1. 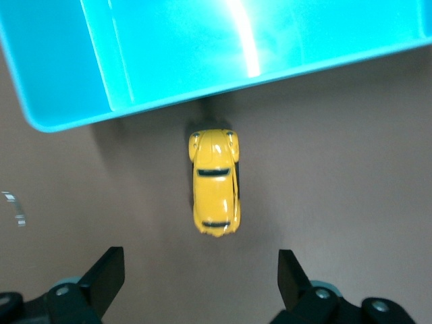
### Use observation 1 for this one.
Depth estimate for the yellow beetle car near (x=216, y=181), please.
About 9.3 inches

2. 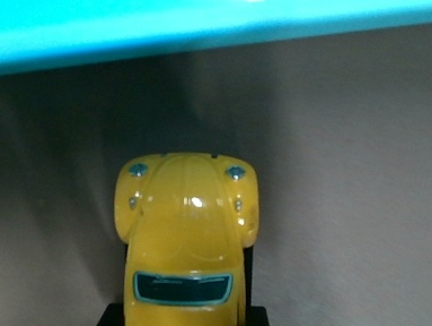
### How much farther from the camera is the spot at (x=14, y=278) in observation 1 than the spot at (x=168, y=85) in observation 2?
5.8 inches

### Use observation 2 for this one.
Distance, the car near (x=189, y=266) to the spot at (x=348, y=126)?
About 3.0 inches

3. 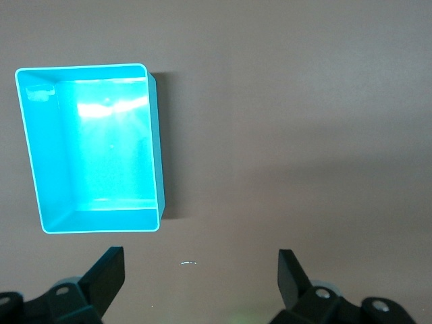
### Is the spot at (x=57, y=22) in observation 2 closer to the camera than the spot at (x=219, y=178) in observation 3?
Yes

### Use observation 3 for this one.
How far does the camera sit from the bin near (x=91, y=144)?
About 23.4 inches

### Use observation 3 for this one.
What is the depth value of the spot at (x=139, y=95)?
About 22.5 inches

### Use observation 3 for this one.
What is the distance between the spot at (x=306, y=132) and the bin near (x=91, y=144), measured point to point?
About 19.3 inches

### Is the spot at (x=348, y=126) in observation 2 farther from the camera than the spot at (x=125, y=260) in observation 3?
No

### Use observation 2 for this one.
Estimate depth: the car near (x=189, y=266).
About 5.3 inches

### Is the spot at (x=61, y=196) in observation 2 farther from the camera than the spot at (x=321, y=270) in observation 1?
No

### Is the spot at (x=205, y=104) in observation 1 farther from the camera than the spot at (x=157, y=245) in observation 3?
No

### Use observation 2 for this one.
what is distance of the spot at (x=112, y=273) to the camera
About 6.6 inches

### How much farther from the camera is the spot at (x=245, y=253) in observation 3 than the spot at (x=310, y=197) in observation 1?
14.7 inches

